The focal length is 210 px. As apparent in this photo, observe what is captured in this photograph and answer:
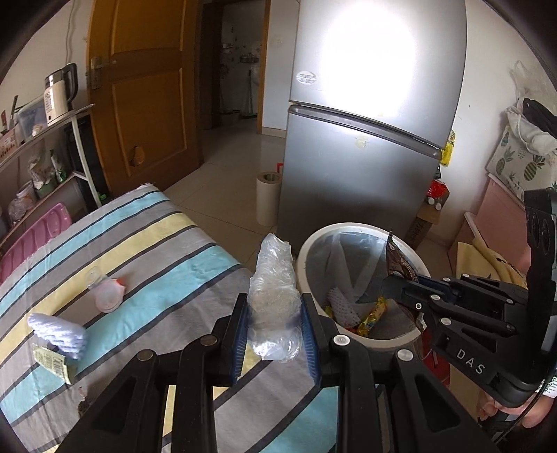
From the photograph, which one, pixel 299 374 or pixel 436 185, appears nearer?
pixel 299 374

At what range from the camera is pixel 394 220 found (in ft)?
2.026

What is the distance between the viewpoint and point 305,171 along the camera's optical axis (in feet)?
2.160

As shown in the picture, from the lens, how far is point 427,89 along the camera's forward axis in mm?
330

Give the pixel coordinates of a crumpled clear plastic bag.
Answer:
(272, 299)

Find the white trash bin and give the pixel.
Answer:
(362,338)

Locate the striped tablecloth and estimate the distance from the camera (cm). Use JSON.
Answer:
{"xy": [150, 265], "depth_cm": 23.4}

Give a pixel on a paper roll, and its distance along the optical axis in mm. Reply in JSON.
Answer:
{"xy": [267, 198], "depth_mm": 962}

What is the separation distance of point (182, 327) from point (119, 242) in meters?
0.179

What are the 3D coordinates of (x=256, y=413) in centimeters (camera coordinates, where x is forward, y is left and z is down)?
(13.4, 1.6, 13.8)

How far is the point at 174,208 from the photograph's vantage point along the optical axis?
322mm

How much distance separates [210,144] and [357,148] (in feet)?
6.098

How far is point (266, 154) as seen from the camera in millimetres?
1815

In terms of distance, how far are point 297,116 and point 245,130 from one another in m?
2.193

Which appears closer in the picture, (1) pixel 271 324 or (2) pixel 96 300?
(1) pixel 271 324

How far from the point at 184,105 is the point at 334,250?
137.6cm

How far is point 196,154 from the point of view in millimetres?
1440

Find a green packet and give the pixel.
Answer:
(52, 362)

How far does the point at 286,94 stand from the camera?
1887mm

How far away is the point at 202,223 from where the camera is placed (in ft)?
3.503

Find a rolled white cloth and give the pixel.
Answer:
(59,329)

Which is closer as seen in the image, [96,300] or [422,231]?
[96,300]

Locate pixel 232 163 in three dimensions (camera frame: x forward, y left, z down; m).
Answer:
(1.618, 0.356, -0.646)
